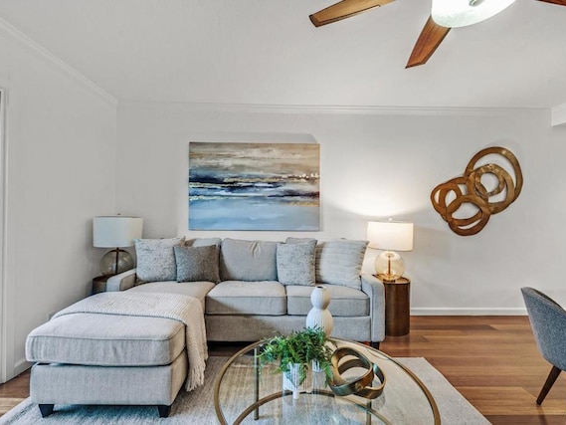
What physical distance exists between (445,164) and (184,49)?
3040 millimetres

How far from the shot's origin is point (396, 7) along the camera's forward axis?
186 cm

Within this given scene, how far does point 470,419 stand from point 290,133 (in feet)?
9.78

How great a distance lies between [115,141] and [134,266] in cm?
146

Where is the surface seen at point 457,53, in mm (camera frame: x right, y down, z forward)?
(1313, -1203, 2419)

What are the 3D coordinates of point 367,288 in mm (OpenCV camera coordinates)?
(745, 669, 2814)

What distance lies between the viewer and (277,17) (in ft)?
6.47

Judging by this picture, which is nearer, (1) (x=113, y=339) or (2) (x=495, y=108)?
(1) (x=113, y=339)

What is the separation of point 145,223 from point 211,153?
111cm

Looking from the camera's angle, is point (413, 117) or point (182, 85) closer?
point (182, 85)

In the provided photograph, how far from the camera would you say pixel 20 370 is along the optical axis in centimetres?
228

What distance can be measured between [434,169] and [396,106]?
85 centimetres

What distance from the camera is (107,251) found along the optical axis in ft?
11.2

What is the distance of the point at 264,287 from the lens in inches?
115

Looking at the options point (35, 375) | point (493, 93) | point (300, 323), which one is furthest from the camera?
point (493, 93)

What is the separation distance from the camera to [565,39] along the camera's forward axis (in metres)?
2.23

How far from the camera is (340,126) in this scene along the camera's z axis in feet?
12.2

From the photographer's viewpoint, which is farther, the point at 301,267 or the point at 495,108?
the point at 495,108

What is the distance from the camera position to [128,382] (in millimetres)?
1757

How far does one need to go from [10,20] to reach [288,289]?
9.32ft

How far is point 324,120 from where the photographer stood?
3704 mm

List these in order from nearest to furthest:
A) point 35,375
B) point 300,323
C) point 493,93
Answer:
point 35,375 < point 300,323 < point 493,93

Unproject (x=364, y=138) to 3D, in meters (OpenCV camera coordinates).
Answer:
(0.95, -0.86, 3.72)
